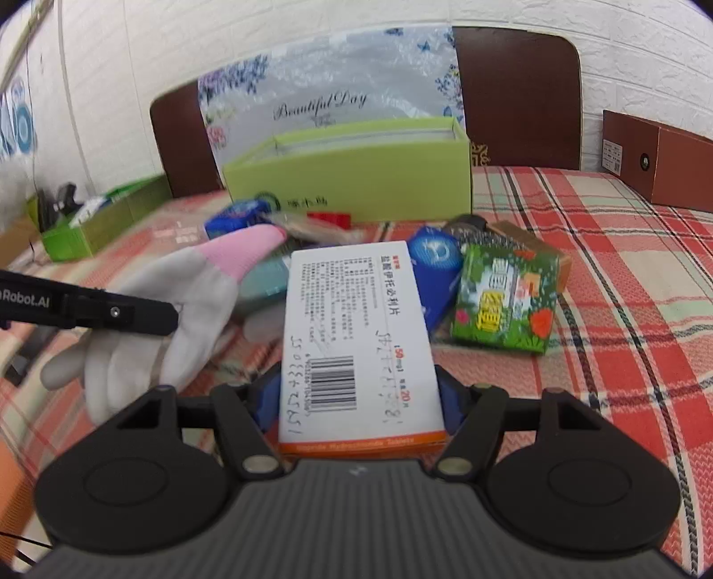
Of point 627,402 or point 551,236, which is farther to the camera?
point 551,236

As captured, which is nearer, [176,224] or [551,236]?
[551,236]

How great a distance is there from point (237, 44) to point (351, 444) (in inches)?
26.23

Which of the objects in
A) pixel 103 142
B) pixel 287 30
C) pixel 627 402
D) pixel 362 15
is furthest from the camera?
pixel 103 142

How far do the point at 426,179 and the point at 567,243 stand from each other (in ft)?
0.506

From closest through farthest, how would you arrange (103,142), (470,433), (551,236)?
(470,433), (551,236), (103,142)

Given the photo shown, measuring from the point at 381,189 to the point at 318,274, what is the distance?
20.5 centimetres

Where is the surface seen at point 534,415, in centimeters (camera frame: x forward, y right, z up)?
(7.9, 5.0, -3.6)

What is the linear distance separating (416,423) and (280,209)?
31.2 centimetres

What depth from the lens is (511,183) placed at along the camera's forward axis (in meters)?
0.403

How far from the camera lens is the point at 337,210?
0.355 metres

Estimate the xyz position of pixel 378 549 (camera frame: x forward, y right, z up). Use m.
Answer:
(0.037, 0.003, -0.038)

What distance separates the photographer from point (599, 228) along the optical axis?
0.940 feet

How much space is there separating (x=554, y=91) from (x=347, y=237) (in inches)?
16.82

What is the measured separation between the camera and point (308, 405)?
0.112 metres

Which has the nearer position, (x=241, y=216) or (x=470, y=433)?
(x=470, y=433)

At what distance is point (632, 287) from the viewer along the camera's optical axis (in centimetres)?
20.6

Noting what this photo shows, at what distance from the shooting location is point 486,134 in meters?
0.465

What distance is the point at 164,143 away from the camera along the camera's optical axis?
0.602 m

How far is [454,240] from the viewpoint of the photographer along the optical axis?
0.827 feet

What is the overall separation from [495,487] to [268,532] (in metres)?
0.039

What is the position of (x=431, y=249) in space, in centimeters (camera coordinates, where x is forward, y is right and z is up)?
(24.7, 5.7, 3.0)

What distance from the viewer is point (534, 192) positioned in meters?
0.371
